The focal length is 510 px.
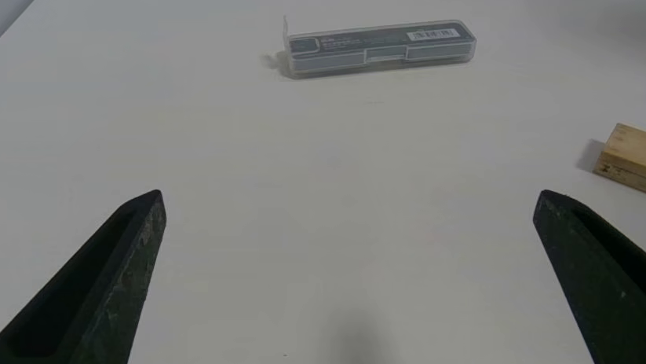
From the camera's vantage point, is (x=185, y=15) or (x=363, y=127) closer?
(x=363, y=127)

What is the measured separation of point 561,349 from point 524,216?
0.071 metres

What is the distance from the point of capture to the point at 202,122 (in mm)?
306

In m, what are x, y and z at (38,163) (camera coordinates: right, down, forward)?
(-0.159, -0.010, 0.278)

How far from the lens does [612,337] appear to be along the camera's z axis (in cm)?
9.3

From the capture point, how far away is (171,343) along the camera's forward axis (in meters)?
0.192

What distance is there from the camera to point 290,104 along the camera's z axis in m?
0.317

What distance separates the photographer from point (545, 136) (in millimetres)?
289

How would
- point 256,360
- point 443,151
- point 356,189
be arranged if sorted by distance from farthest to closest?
point 443,151 > point 356,189 > point 256,360

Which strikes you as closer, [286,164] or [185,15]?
[286,164]

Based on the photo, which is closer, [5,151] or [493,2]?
[5,151]

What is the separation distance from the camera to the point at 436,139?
0.945ft

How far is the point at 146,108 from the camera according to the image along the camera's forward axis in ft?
1.047

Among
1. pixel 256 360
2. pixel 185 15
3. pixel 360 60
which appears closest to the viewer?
pixel 256 360

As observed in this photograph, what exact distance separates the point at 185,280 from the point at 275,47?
0.214m

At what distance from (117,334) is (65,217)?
7.15 inches

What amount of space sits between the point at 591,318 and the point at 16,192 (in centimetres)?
26.9

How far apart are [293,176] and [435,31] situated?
159 millimetres

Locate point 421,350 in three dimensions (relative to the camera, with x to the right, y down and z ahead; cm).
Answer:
(3.7, 6.4, 18.9)

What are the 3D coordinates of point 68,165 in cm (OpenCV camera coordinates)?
(-14.1, -0.9, 27.6)

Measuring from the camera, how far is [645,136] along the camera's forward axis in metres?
0.258

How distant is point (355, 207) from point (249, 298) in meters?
0.071

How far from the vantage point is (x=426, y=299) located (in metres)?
0.206
